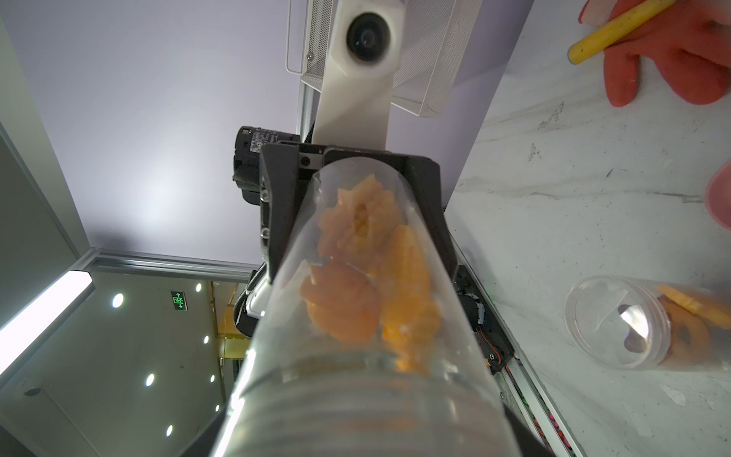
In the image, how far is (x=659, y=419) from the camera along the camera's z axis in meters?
0.247

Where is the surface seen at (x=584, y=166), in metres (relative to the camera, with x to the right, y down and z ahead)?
(0.302, -0.071, 0.345)

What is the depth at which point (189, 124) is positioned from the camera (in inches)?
22.34

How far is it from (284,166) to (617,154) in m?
0.395

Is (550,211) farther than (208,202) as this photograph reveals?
No

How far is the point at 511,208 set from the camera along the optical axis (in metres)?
0.462

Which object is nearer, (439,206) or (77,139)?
(439,206)

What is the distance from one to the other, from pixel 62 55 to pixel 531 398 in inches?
38.86

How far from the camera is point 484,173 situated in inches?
21.66

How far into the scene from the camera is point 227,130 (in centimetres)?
58.1

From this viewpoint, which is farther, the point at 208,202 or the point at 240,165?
the point at 208,202

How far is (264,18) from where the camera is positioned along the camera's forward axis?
1.580ft

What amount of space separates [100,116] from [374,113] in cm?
70.2

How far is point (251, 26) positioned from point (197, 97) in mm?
179

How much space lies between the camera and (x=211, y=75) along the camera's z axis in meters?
0.522

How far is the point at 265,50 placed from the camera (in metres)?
0.508

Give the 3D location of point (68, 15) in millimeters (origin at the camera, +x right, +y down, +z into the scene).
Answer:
(-521, -344, 455)
